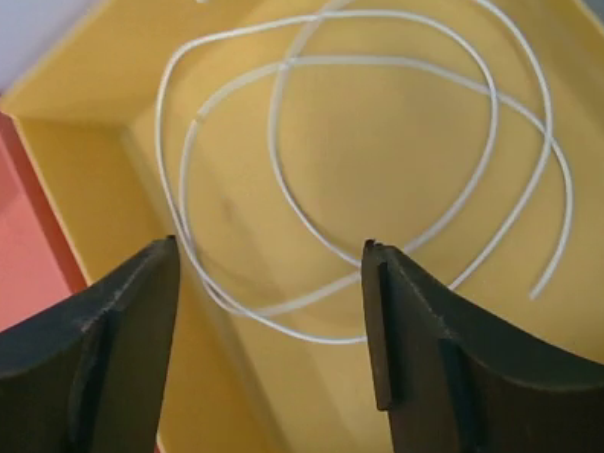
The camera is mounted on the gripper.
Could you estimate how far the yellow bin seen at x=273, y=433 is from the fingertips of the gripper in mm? 118 mm
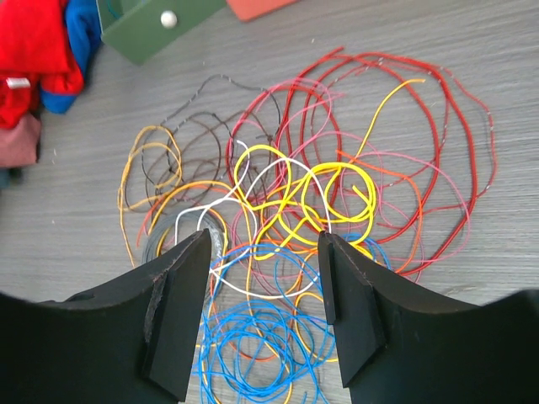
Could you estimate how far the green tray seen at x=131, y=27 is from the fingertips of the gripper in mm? 431 mm
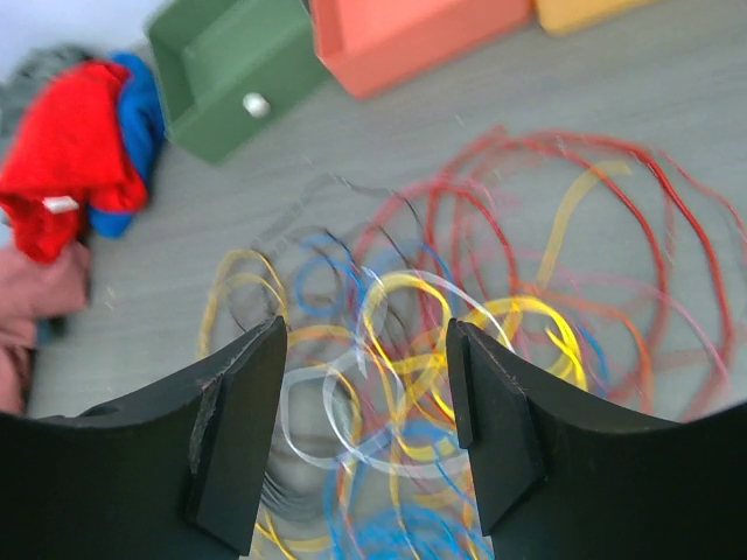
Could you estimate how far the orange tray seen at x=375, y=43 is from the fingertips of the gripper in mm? 314 mm
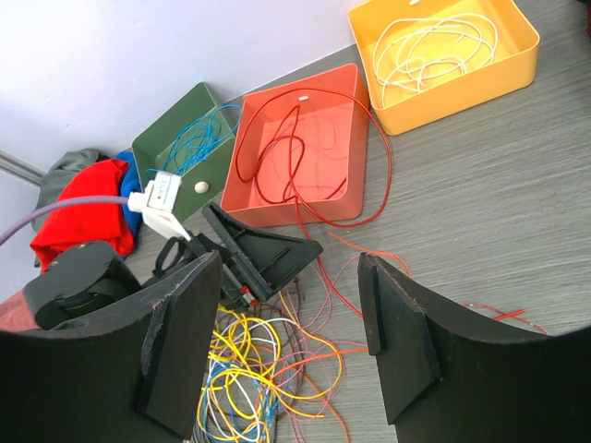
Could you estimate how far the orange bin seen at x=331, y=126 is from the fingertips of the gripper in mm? 418 mm
